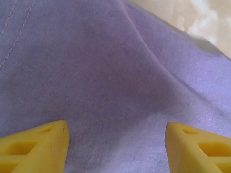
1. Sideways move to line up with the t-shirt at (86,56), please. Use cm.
1.7 cm to the left
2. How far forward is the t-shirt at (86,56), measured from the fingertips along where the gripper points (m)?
about 0.025 m
